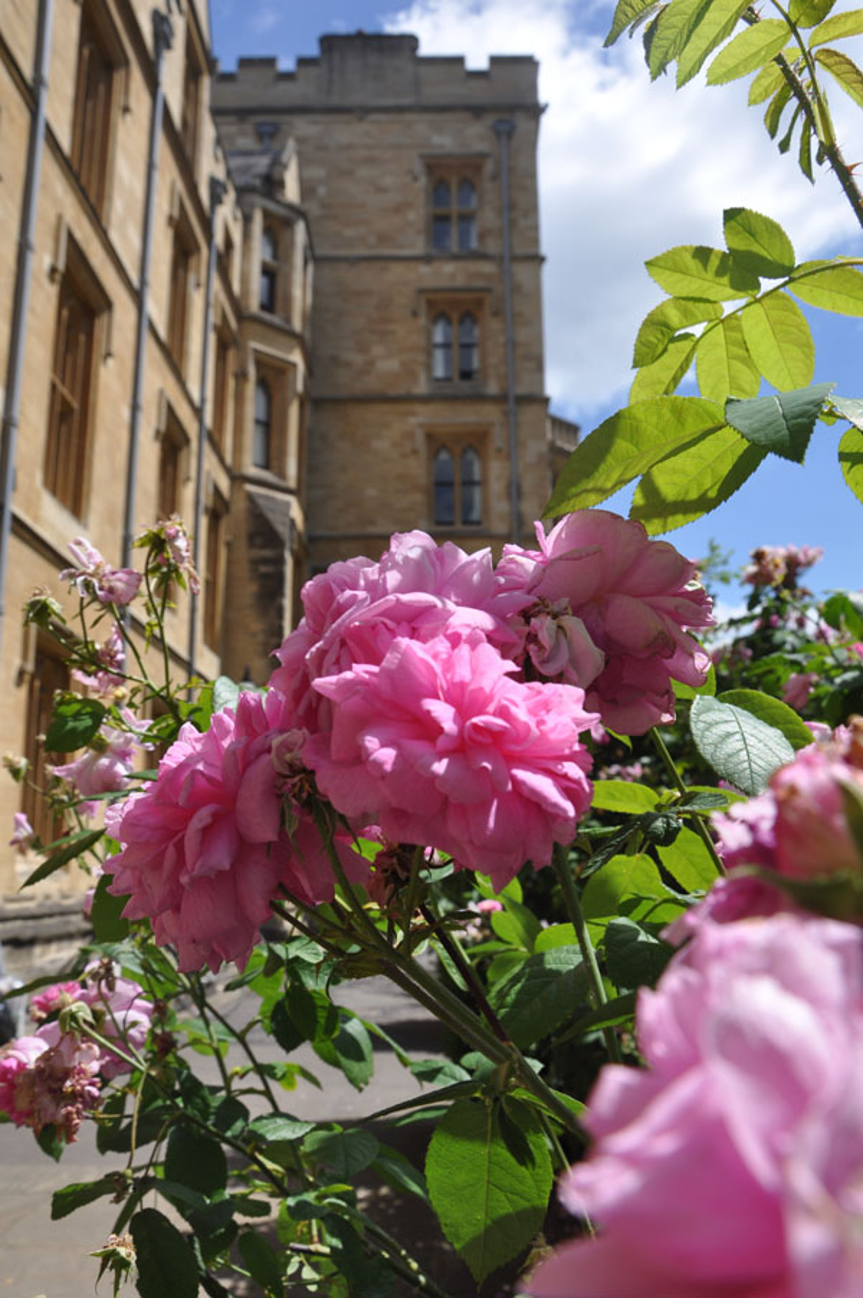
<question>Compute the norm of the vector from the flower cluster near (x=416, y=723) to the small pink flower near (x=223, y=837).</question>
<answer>6.4 centimetres</answer>
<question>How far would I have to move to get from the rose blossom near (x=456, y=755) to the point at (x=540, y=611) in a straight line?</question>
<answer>4.9 centimetres</answer>
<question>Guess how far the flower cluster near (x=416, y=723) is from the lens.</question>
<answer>39.0 centimetres</answer>
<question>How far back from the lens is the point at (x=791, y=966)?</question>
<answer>34.5 centimetres</answer>
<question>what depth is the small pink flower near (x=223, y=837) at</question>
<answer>39.9 centimetres</answer>
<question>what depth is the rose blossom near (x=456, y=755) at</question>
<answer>38.8 centimetres</answer>
